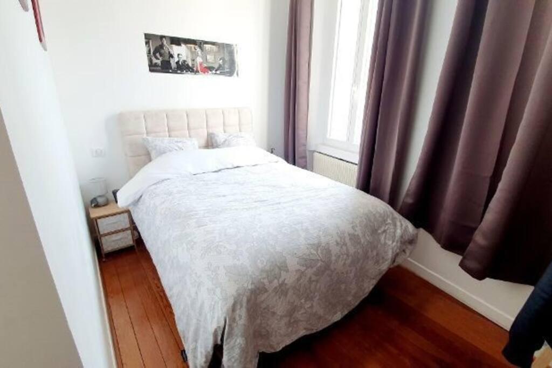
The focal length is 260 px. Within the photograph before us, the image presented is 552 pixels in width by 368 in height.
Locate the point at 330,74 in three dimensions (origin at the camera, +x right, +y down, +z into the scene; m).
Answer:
(0.63, -1.26, 3.00)

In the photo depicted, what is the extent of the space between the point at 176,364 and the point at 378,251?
1.31 metres

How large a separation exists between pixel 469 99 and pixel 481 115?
12 cm

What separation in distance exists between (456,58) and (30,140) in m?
2.07

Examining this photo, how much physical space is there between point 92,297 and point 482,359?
2084 millimetres

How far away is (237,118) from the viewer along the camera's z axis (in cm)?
303

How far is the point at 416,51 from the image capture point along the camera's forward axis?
1.89m

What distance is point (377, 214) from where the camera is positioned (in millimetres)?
1661

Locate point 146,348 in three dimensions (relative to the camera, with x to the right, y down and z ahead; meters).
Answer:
(-0.75, 0.95, 1.52)

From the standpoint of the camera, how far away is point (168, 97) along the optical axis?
2.66 m

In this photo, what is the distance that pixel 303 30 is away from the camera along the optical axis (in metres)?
2.86

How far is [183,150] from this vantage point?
8.12ft

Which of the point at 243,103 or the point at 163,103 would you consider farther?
the point at 243,103

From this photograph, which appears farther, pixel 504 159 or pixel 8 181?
pixel 504 159

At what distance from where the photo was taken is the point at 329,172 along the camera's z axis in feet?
9.92

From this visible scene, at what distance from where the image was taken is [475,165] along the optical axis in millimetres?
1604

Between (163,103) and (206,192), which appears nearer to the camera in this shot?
(206,192)

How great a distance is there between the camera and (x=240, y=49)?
9.59 feet

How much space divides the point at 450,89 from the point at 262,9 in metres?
2.25

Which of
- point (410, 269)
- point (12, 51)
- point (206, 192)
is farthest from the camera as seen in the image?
point (410, 269)

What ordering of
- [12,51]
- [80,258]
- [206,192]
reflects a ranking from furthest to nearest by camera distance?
[206,192] > [80,258] > [12,51]

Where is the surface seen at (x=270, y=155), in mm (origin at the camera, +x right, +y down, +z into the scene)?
(-60, -301, 2758)

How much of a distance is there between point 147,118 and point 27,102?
2.06 metres
